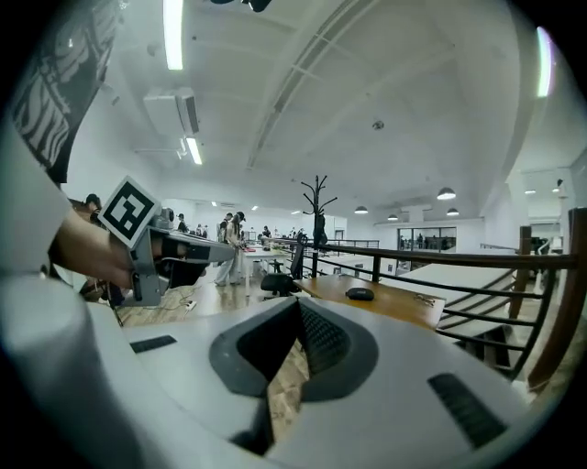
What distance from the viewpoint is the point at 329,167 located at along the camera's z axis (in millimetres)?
4327

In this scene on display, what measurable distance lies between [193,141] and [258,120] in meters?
1.402

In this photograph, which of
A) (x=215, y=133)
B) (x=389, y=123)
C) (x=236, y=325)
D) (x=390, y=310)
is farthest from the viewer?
(x=215, y=133)

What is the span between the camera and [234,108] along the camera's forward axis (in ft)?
6.632

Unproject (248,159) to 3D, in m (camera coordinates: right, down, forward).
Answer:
(-1.563, -2.202, 3.949)

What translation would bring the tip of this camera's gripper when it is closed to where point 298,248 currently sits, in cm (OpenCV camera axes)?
(1.9, 22.7, 190.1)

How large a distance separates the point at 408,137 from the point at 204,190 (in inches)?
238.41

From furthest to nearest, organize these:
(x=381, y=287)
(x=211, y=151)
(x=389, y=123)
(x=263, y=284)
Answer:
(x=211, y=151) → (x=389, y=123) → (x=263, y=284) → (x=381, y=287)

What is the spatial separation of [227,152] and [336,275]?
4167 millimetres

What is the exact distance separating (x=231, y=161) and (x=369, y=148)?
4.105 metres

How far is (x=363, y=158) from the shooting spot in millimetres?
3631

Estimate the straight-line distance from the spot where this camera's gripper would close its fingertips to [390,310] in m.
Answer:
0.811

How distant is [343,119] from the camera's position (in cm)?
238.2

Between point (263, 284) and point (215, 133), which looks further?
point (215, 133)

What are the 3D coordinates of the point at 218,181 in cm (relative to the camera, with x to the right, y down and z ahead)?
(-270.4, -164.0, 422.3)

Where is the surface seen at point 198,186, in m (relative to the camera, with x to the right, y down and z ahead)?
(-3.296, -1.439, 3.914)

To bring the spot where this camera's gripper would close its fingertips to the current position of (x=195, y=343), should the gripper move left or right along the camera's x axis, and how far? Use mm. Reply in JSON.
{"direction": "left", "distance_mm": 41}

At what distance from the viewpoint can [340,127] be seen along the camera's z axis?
8.623ft

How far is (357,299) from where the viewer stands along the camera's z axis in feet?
2.498

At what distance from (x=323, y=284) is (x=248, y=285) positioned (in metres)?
1.814

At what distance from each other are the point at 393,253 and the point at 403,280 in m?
0.248

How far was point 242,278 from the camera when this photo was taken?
10.804 feet

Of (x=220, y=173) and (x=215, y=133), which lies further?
(x=220, y=173)

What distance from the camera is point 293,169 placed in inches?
183.13

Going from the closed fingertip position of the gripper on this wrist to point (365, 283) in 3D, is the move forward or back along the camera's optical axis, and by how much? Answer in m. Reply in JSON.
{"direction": "forward", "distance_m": 0.963}

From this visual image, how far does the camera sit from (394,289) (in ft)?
2.923

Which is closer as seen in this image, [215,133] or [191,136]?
[191,136]
